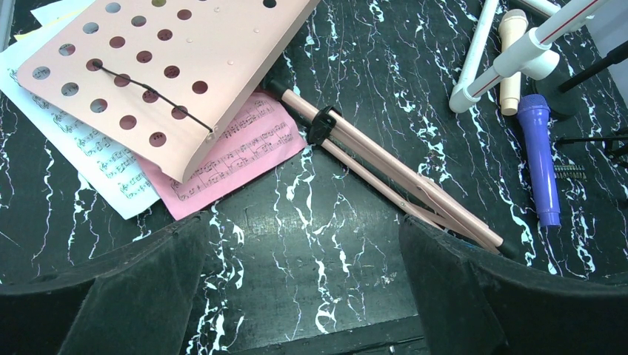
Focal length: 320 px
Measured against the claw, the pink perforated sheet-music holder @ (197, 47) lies left.
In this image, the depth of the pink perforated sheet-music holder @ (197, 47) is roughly forty-two centimetres.
